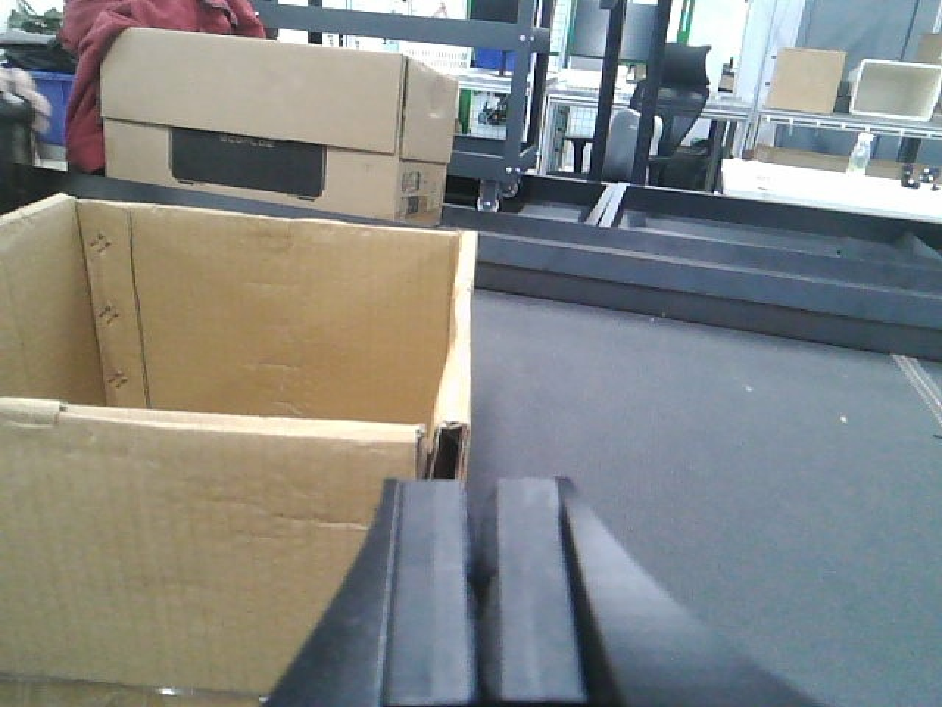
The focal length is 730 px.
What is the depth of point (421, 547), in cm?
9.3
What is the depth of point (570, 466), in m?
0.636
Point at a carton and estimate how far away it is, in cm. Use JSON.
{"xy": [345, 131], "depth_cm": 100.1}
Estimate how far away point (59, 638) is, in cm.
32.6
